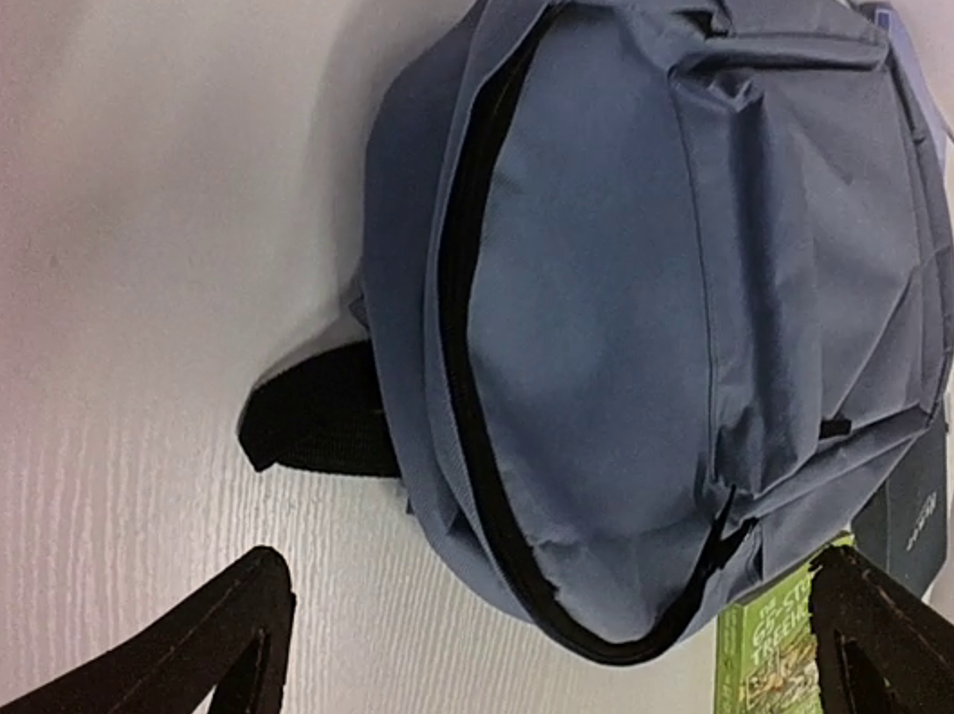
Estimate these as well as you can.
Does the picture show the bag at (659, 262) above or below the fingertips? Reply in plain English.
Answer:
The bag at (659, 262) appears above the fingertips in the picture.
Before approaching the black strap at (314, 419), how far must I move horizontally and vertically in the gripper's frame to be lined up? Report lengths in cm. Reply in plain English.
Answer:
The sideways and vertical offset from the gripper's axis to the black strap at (314, 419) is 8.6 centimetres left and 4.9 centimetres down.
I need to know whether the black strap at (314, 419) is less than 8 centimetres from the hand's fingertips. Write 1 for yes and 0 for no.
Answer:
0
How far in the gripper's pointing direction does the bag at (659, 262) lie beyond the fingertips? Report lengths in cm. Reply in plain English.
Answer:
Along the tool axis, the bag at (659, 262) sits beyond the tool tip by 18.9 centimetres.
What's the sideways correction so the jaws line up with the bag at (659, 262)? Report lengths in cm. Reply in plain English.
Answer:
The horizontal offset in the image from the tool tip to the bag at (659, 262) is 4.6 centimetres right.
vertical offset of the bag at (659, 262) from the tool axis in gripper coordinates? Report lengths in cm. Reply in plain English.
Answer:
The up/down move of the end effector in its own frame that lines it up with the bag at (659, 262) is 2.6 centimetres down.
